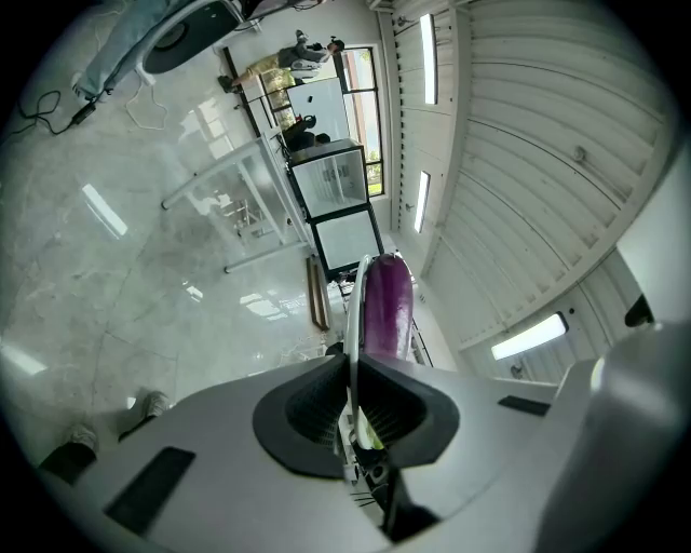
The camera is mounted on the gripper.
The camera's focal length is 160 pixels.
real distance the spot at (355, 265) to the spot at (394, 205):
4.1 m
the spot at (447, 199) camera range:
2.3 m
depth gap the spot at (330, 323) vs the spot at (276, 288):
1.5 m
